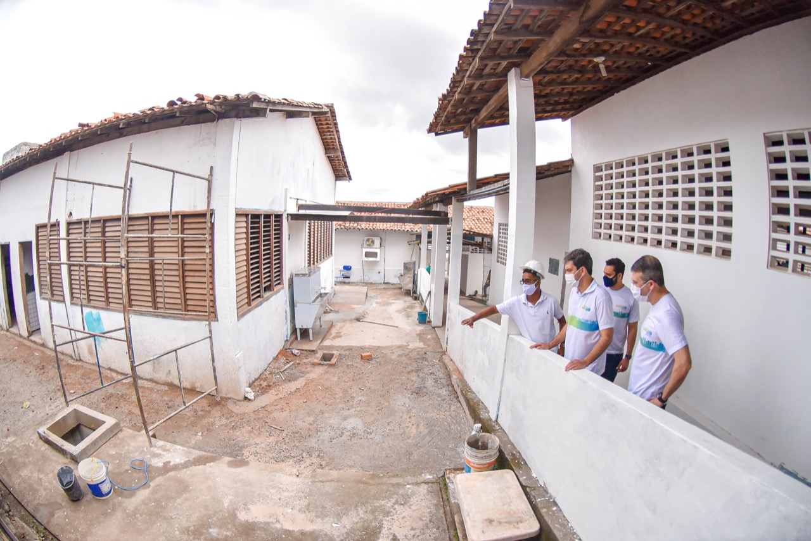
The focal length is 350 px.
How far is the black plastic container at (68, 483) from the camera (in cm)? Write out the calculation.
Opposite edges: (61, 466), (76, 501)
True size ≈ 34.0 cm
Size in the image = √((76 - 61)² + (501 - 466)²) = 38 px
Depth = focal length · true size / size in the image = 350 · 34.0 / 38 = 313.2 cm
